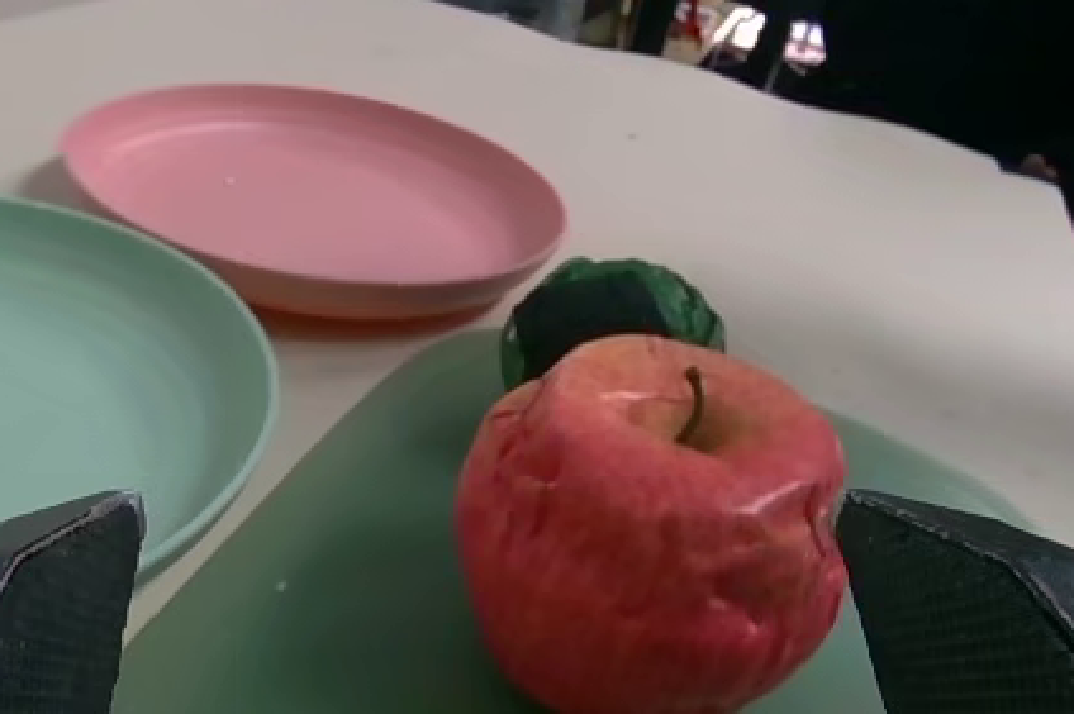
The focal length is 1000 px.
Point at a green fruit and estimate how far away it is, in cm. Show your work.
Position in the image: (586, 302)
Edges: (502, 330), (699, 295)
Span in the image = √((699 - 502)² + (330 - 295)²) = 200 px
Physical span ≈ 5.3 cm
Depth = focal length × physical span / span in the image = 1000 × 5.3 / 200 = 26.5 cm
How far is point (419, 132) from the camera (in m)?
0.47
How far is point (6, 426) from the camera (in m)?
0.26
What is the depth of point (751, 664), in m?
0.18
